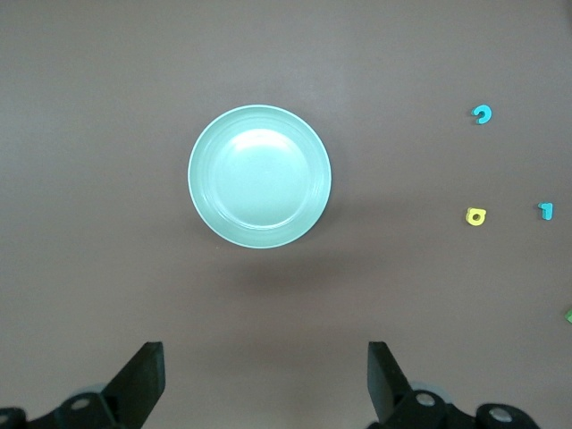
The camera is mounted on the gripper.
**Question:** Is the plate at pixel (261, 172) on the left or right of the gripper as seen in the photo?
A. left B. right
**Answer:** A

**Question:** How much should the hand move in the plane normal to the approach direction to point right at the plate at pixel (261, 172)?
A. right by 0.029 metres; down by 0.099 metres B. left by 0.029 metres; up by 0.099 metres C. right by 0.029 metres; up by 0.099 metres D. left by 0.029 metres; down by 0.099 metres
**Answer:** B

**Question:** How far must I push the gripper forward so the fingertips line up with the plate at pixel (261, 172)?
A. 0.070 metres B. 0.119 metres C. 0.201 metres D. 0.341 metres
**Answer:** D

